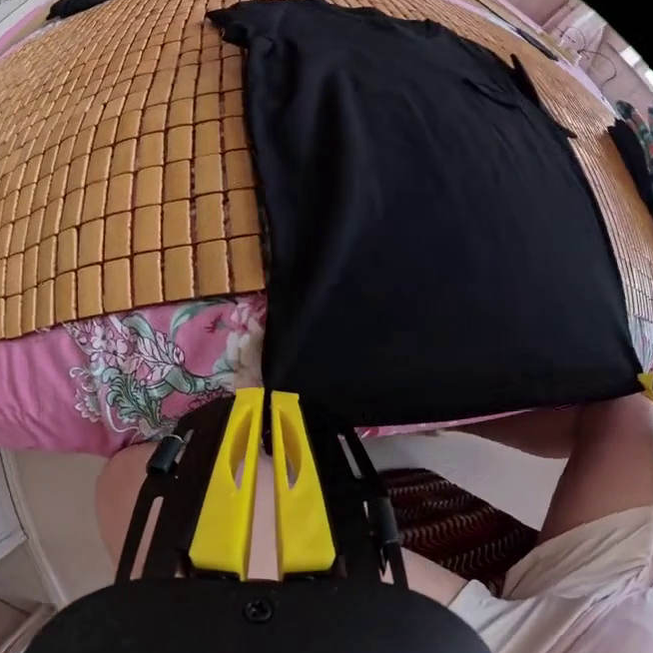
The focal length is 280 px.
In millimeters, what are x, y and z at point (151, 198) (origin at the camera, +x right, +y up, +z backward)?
(-116, 98, -166)

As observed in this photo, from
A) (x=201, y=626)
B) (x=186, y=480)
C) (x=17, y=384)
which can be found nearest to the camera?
(x=201, y=626)

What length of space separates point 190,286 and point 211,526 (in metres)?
0.145

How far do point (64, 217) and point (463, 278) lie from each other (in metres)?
0.305

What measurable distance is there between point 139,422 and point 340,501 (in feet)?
0.516

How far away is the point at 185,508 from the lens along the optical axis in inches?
2.20

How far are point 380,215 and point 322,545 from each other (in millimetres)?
195

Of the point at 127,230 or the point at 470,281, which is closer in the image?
the point at 127,230

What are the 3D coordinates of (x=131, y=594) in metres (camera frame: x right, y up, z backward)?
(-0.037, -0.051, -0.028)

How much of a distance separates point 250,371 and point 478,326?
0.169 metres

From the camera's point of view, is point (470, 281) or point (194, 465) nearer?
point (194, 465)

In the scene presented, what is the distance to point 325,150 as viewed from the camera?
19.0 cm

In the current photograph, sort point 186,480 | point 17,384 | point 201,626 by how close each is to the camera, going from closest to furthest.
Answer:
1. point 201,626
2. point 186,480
3. point 17,384

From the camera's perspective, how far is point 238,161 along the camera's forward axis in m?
0.180

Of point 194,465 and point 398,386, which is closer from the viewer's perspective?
point 194,465

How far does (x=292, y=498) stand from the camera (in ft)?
0.218

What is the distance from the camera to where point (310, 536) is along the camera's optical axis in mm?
56

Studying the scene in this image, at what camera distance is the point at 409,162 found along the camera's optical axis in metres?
0.208

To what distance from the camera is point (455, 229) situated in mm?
206

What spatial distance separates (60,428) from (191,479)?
183 millimetres

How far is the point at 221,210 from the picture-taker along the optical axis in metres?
0.173

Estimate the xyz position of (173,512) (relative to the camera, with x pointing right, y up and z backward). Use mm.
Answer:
(-39, -47, -54)

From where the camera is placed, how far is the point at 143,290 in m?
0.156
